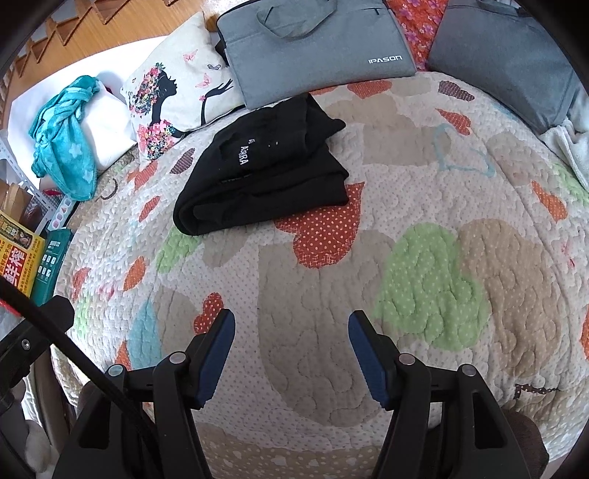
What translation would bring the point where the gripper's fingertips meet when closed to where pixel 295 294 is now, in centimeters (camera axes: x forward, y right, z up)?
(4.0, 0.2, 0.6)

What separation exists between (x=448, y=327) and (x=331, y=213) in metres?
0.135

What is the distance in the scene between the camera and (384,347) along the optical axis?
0.082 metres

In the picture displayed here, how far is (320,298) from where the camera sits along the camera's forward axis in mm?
161

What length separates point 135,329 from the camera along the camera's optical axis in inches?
8.72

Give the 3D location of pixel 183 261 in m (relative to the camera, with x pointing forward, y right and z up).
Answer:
(0.243, -0.125, -0.009)

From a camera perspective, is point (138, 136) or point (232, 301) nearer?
point (232, 301)

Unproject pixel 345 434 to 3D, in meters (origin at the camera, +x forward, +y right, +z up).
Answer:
(0.115, 0.037, -0.123)

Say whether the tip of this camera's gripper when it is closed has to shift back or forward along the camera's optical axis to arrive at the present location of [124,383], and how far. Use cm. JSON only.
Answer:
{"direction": "back", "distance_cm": 7.3}

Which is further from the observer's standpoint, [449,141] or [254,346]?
[449,141]

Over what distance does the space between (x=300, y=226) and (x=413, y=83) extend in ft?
1.200

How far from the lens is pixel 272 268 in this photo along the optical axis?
7.40 inches

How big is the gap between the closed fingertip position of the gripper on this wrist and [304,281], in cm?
4.7

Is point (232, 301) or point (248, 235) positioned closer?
point (232, 301)

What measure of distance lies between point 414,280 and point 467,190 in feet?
0.358

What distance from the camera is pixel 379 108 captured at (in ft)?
0.883

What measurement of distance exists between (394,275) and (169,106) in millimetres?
589

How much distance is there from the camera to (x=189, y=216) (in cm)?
22.6

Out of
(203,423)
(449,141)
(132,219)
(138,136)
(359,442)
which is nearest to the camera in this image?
(359,442)

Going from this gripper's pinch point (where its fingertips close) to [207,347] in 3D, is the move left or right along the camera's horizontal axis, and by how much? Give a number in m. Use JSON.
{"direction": "left", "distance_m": 0.036}

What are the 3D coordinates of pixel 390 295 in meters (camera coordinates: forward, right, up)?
(0.144, 0.068, -0.029)

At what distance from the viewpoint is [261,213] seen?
0.208 metres

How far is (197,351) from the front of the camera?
81 mm

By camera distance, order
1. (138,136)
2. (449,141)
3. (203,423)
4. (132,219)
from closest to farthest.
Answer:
(203,423), (449,141), (132,219), (138,136)

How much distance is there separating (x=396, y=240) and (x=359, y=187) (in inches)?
2.70

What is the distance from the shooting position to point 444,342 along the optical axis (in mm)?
113

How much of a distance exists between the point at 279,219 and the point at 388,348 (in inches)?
6.22
